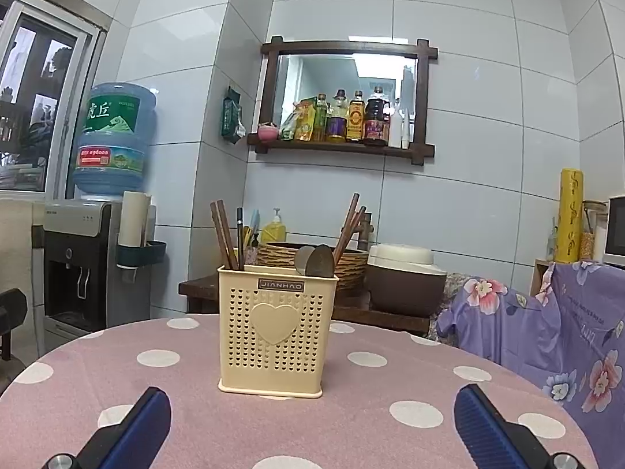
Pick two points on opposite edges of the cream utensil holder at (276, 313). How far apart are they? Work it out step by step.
Real span ≈ 13.1 cm
Edges: (220, 327), (328, 334)
Span in pixels = √((328 - 220)² + (334 - 327)²) = 108 px
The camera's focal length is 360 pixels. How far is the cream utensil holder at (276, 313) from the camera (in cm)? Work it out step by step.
Depth = focal length × real span / span in pixels = 360 × 13.1 / 108 = 43.7 cm
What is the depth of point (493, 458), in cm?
8.1
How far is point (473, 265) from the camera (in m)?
1.355
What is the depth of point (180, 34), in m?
1.069
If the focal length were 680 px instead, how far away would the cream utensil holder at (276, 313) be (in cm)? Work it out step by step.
Depth = focal length × real span / span in pixels = 680 × 13.1 / 108 = 82.5 cm
